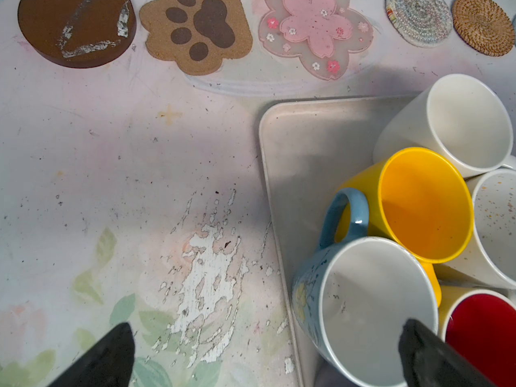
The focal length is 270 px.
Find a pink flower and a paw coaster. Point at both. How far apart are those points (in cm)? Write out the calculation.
Pink flower: pixel (320, 28), depth ≈ 35.4 cm
Paw coaster: pixel (196, 24), depth ≈ 31.6 cm
Gap in the image plane ≈ 15.2 cm
Depth gap = 35.4 − 31.6 = 3.8 cm
Distance = √(gap in the image plane² + depth gap²) = √(15.2² + 3.8²) = 15.7 cm
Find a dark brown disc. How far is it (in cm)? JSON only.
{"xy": [75, 10], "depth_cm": 28.7}
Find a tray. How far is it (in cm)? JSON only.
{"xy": [317, 137], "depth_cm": 31.1}
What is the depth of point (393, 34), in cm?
38.0
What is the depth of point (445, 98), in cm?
26.1
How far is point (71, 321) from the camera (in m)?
0.224
